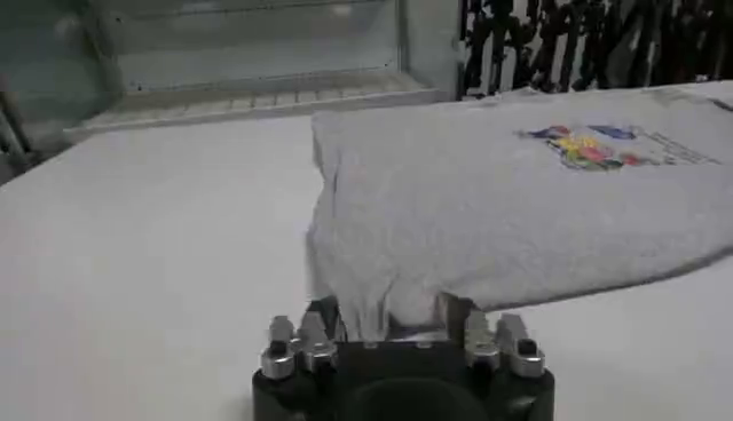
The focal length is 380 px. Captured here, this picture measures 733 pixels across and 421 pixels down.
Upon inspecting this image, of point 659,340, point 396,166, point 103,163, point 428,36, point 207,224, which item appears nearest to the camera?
point 659,340

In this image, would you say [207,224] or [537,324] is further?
[207,224]

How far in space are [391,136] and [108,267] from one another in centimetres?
34.4

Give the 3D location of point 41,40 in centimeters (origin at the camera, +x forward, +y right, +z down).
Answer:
(87.8, -76.0, -40.8)

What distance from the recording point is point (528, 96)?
2.077 ft

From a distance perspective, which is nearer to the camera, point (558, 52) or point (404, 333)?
point (404, 333)

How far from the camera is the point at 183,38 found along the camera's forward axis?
114.6 centimetres

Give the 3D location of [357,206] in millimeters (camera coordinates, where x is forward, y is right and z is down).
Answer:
(346, -9, -8)

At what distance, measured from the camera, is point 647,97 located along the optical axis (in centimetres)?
58.9

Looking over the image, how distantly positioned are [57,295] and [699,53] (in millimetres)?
1721

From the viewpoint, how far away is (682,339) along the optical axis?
20.3 cm

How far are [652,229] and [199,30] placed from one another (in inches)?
49.79

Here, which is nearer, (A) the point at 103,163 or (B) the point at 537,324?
(B) the point at 537,324

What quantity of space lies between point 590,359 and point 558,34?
119.2 centimetres

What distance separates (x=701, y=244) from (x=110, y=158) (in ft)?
2.078

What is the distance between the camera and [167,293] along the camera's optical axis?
0.261m

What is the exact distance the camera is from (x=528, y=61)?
3.356 feet

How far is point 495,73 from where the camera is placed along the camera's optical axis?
1.097 meters

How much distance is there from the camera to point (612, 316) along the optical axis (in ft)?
0.721

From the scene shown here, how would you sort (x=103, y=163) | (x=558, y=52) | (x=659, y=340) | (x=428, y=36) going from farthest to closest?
(x=558, y=52)
(x=428, y=36)
(x=103, y=163)
(x=659, y=340)

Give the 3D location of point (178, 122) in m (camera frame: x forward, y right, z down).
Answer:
(0.913, -0.460, -0.225)

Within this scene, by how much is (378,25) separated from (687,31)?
98.3 cm

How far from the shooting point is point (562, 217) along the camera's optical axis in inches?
12.26
